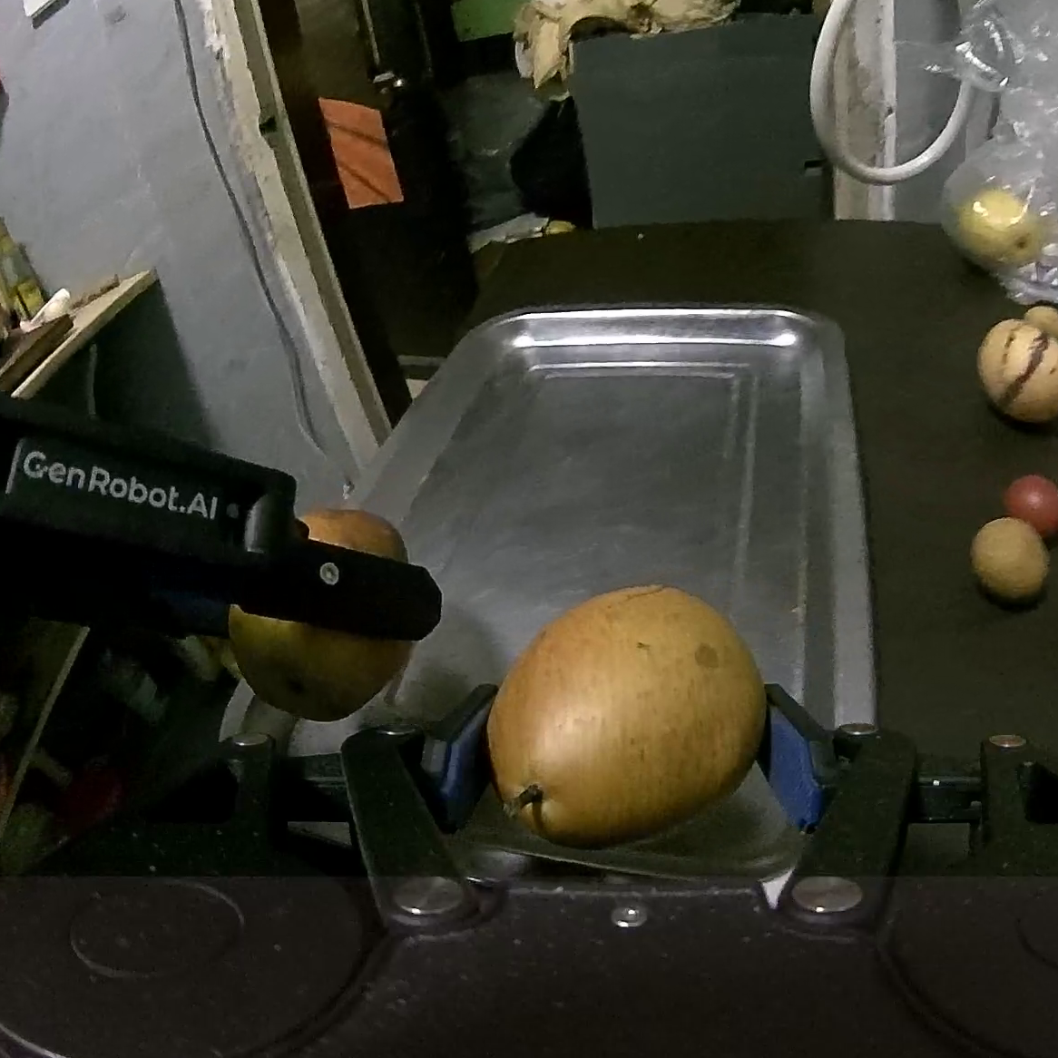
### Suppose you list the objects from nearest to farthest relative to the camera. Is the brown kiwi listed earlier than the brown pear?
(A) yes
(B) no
(B)

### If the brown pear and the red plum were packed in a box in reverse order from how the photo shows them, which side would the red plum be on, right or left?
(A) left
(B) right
(A)

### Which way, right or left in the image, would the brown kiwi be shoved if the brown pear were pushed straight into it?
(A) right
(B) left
(A)

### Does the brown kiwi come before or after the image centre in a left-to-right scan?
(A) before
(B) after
(B)

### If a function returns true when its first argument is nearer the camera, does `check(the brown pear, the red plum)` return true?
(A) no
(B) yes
(B)

